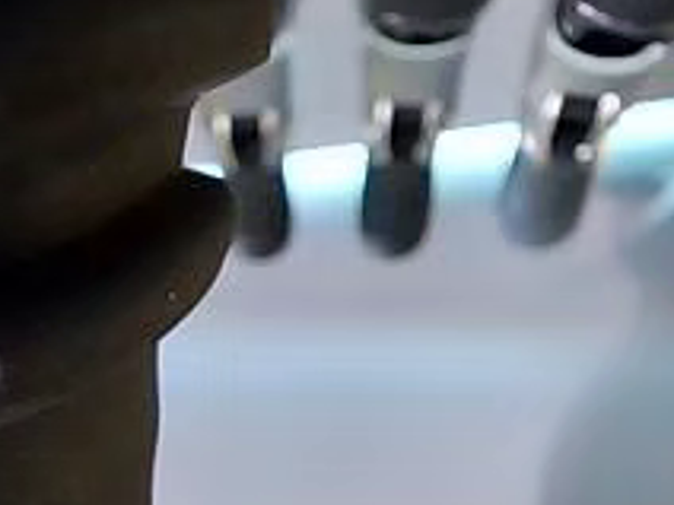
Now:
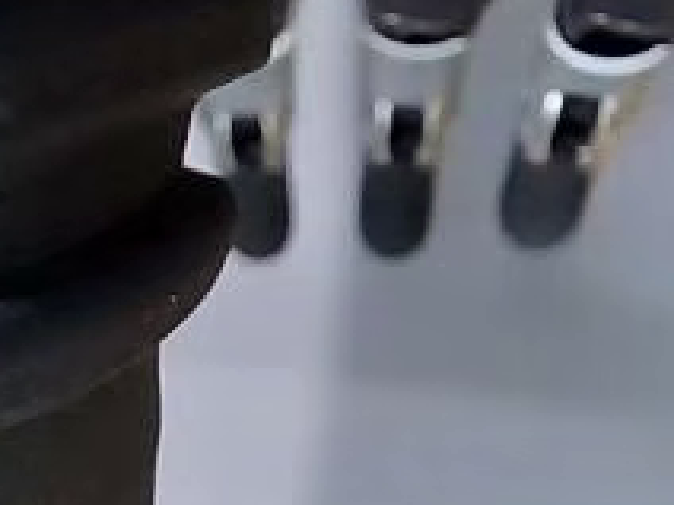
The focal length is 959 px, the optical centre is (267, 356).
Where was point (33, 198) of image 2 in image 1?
on the gripper
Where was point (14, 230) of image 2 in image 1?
on the gripper
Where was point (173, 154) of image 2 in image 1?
on the gripper
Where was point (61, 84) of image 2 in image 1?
on the gripper
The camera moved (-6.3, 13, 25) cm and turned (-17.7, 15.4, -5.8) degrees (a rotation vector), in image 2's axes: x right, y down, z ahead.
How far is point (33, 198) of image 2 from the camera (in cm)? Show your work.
In image 1: it moves with the camera, so can't triangulate
Estimated depth ≈ 6.0 cm
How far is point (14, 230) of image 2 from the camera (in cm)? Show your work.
In image 1: it moves with the camera, so can't triangulate
Estimated depth ≈ 6.0 cm
